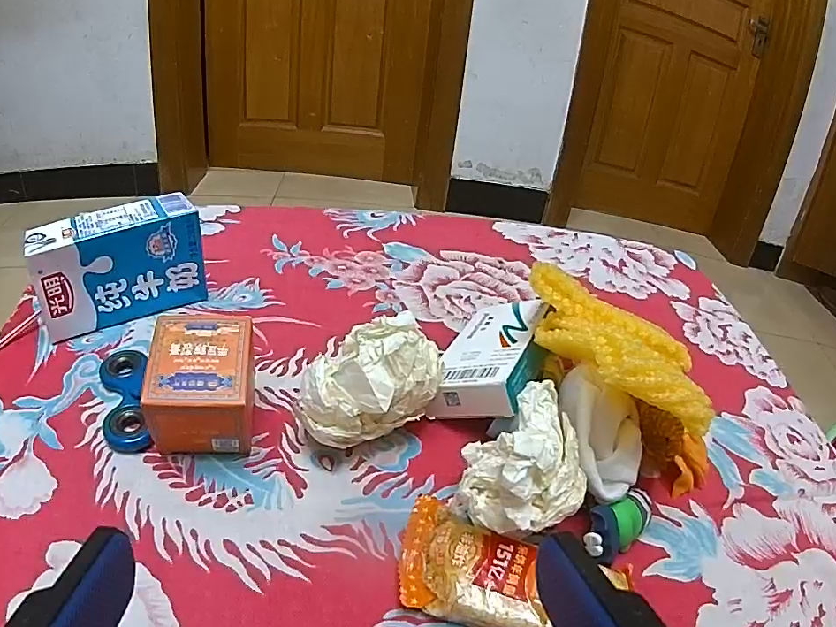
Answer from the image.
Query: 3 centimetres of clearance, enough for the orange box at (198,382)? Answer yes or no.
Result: No
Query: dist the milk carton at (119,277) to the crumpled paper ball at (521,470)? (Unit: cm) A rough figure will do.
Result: About 25 centimetres
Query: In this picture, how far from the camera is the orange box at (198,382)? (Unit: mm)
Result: About 219 millimetres
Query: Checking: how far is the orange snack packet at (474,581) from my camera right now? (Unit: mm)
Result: About 186 millimetres
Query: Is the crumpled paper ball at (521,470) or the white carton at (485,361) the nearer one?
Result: The crumpled paper ball
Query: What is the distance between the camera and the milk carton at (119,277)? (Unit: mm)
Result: About 304 millimetres
